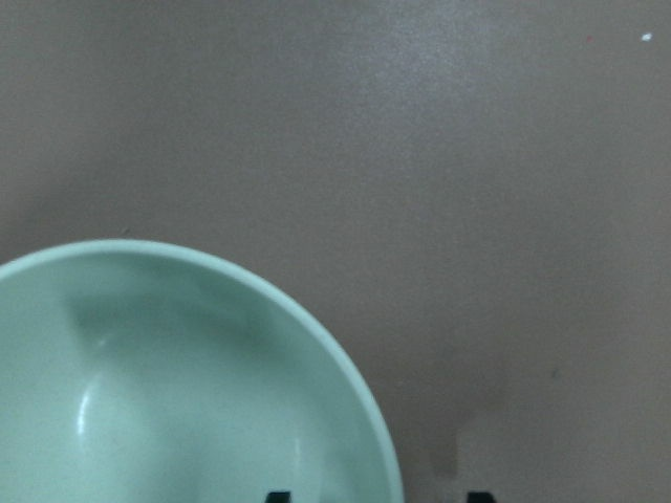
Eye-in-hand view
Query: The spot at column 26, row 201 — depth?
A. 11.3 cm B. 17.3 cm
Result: B
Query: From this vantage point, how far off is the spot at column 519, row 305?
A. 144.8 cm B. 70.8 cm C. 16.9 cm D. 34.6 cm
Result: C
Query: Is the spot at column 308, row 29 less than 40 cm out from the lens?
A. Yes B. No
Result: A
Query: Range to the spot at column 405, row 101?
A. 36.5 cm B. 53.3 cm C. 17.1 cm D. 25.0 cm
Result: C
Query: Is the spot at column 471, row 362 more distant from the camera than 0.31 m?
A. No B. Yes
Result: A
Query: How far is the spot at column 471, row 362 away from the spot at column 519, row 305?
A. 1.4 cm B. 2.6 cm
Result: B
